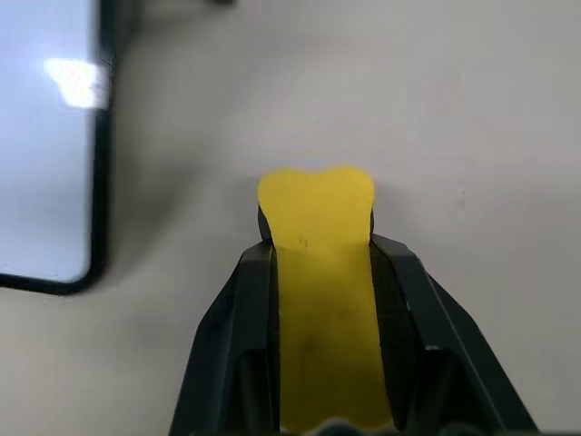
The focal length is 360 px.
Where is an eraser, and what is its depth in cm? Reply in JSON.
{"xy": [317, 300], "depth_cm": 8.7}
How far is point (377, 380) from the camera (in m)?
0.080
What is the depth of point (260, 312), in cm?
6.5
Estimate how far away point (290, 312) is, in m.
0.086
